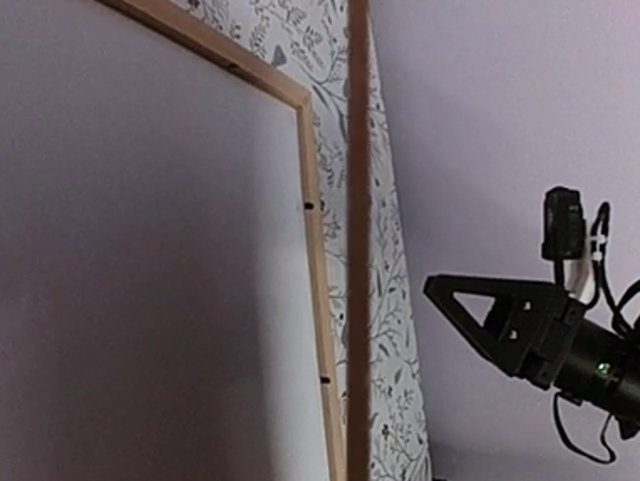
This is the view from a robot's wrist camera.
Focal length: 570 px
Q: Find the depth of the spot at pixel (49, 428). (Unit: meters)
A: 0.203
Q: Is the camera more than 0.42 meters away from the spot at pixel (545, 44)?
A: yep
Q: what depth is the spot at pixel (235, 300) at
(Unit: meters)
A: 0.338
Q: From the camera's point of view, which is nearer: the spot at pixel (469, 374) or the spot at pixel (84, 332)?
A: spot at pixel (84, 332)
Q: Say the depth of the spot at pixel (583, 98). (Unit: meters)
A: 0.666
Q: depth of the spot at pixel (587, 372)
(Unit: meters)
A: 0.366
